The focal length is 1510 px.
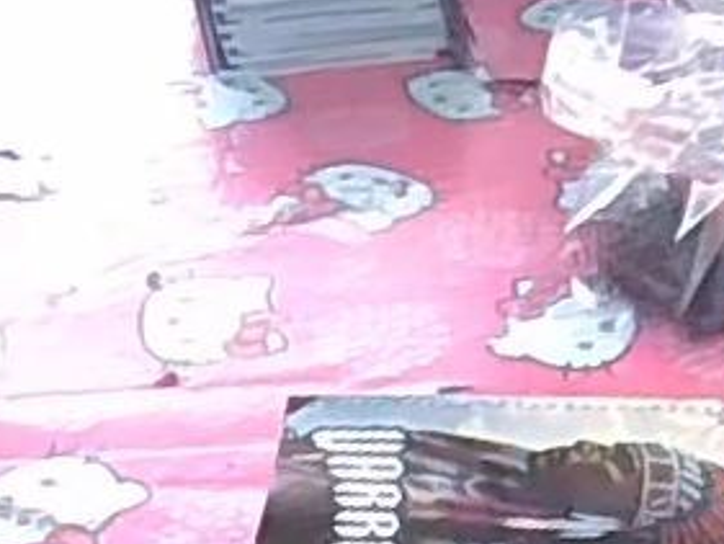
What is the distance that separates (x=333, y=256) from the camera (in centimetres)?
82.4

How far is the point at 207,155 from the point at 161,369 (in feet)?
0.756

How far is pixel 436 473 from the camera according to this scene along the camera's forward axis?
525 mm

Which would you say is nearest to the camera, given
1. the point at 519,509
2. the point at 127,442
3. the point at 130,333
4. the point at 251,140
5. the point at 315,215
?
the point at 519,509

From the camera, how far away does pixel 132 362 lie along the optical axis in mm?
744

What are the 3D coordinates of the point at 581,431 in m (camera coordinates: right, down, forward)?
(0.079, 0.057, 0.539)

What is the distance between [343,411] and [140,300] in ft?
0.864

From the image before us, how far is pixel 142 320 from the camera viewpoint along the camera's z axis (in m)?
0.775

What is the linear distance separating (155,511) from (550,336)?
21.7 centimetres

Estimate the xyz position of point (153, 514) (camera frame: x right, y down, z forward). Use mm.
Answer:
(-89, 104, 648)

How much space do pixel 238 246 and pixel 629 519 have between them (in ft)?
1.267

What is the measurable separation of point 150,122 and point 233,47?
8.1 cm

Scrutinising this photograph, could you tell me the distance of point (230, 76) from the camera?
1007 mm

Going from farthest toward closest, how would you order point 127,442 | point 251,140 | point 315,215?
point 251,140, point 315,215, point 127,442

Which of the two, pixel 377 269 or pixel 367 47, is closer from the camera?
pixel 377 269

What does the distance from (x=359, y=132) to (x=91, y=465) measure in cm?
35.7

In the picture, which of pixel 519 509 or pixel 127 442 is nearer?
pixel 519 509

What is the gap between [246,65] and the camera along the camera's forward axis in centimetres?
101.2

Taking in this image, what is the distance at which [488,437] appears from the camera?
0.539 m

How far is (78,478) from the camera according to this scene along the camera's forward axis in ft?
2.195

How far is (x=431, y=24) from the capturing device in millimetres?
1018

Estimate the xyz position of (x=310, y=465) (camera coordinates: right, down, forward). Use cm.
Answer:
(-1.8, 6.8, 53.4)

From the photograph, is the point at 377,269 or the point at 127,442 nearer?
the point at 127,442
